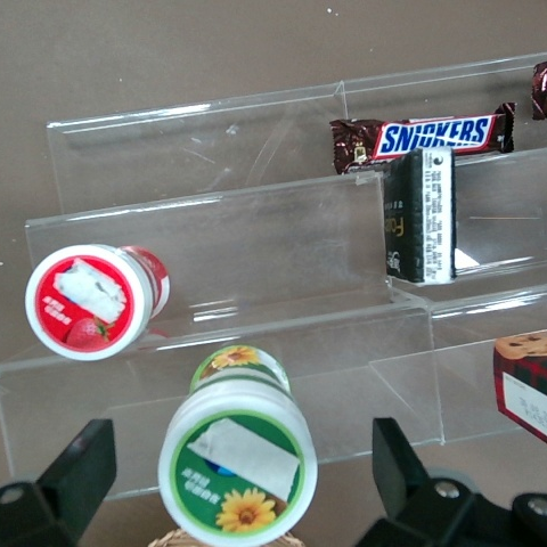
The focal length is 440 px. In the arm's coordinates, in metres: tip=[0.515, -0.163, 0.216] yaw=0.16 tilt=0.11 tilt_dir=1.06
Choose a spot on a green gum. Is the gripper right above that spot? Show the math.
Green gum: at (238, 463)
Where the gripper would land: (245, 424)
Offset right in the picture ≈ -0.002 m
Offset up in the picture ≈ -0.009 m
Picture right, in the arm's axes = (cos(yaw), sin(yaw)) = (cos(0.16), sin(0.16)) = (0.987, 0.159)
Picture up, in the arm's axes = (-sin(yaw), cos(yaw)) = (-0.159, 0.987)
Move = offset right × picture right + offset up × picture up = -0.002 × (0.987, 0.159) + (-0.009) × (-0.159, 0.987) = (-0.001, -0.009) m
Target = tip + move = (0.515, -0.163) + (-0.001, -0.009) = (0.514, -0.172) m
Length of the move = √((-0.001)² + (-0.009)²) = 0.009 m
Lined up (within 0.02 m)? 0.009 < 0.02, so yes
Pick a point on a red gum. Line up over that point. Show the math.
Red gum: at (95, 299)
Where the gripper would land: (245, 424)
Offset right in the picture ≈ -0.068 m
Offset up in the picture ≈ 0.040 m
Picture right, in the arm's axes = (cos(yaw), sin(yaw)) = (cos(0.16), sin(0.16)) = (0.987, 0.159)
Picture up, in the arm's axes = (-sin(yaw), cos(yaw)) = (-0.159, 0.987)
Move = offset right × picture right + offset up × picture up = -0.068 × (0.987, 0.159) + 0.040 × (-0.159, 0.987) = (-0.073, 0.029) m
Target = tip + move = (0.515, -0.163) + (-0.073, 0.029) = (0.442, -0.134) m
Length of the move = √((-0.073)² + 0.029²) = 0.079 m
Lined up already (within 0.02 m)? 0.079 ≥ 0.02, so no
